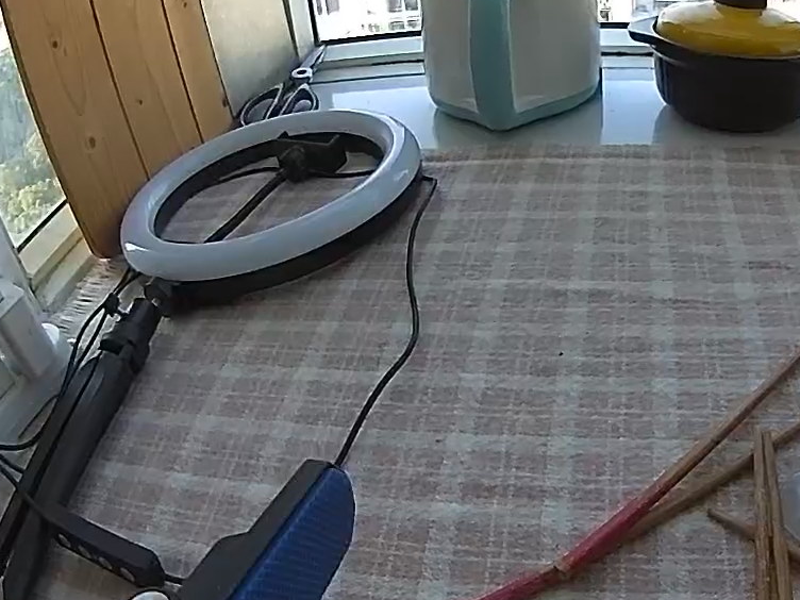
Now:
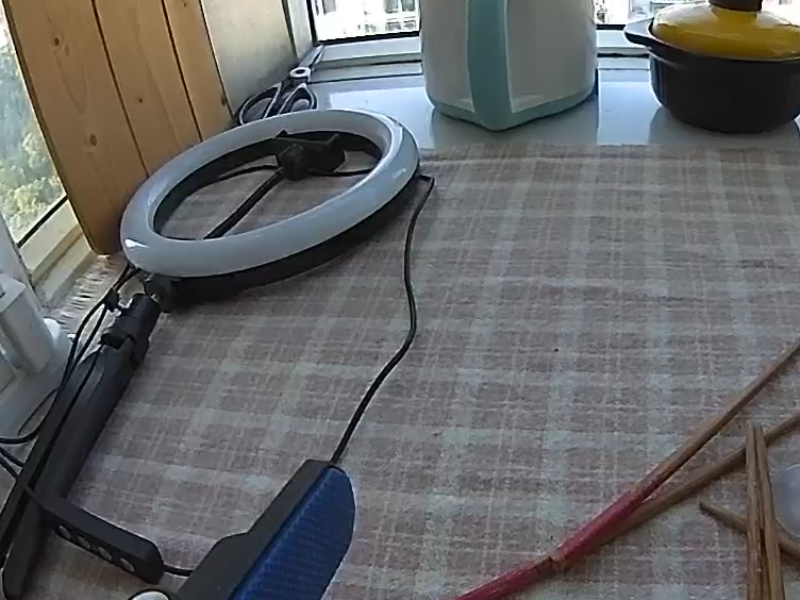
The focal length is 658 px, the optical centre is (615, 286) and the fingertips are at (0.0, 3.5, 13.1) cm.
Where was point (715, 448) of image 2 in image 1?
[723, 454]
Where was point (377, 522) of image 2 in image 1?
[378, 530]
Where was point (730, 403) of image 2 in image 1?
[738, 407]
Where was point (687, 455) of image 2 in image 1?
[695, 461]
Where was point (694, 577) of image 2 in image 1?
[701, 585]
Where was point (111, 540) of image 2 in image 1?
[111, 550]
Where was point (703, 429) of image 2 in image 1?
[711, 434]
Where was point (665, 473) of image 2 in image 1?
[672, 480]
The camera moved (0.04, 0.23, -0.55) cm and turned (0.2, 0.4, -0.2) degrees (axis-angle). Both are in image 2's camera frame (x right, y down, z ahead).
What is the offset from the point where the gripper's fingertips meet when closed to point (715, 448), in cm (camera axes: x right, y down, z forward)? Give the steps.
Match in image 1: (723, 454)
Lens distortion: small
Without the rotation = (723, 454) rotated by (-0.2, -0.4, 0.2) degrees = (718, 457)
Shift in y = 457 - 448 = 9 px, too small to triangulate
Depth ≈ 30.1 cm
Right of the camera ≈ 4.7 cm
Down from the camera ≈ 7.6 cm
From the fingertips = (right, down, depth) - fingertips = (4.7, 7.6, 30.1) - (0.0, 3.5, 13.1) = (4.7, 4.1, 17.0) cm
Between the fingers? no
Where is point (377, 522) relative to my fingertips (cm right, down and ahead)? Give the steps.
Match in image 1: (378, 530)
Lens distortion: too large to triangulate
Depth ≈ 26.2 cm
Right of the camera ≈ -10.5 cm
Down from the camera ≈ 10.4 cm
From the fingertips = (right, down, depth) - fingertips = (-10.5, 10.4, 26.2) - (0.0, 3.5, 13.1) = (-10.5, 6.9, 13.1) cm
Between the fingers? no
